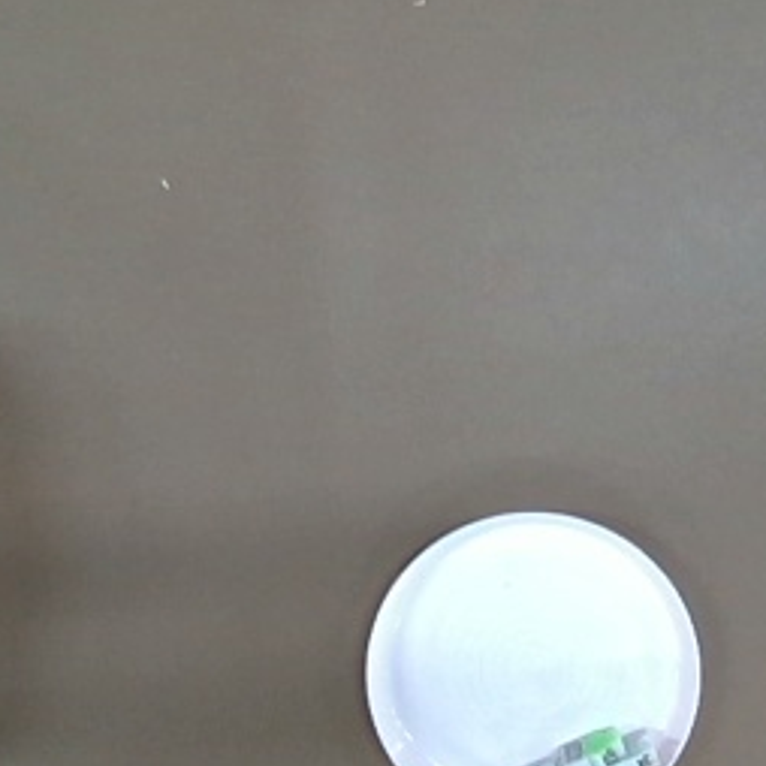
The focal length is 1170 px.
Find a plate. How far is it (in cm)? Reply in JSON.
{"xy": [529, 634], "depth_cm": 65.5}
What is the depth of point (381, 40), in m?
0.620
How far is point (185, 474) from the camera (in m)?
0.654
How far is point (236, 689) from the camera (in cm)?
66.9
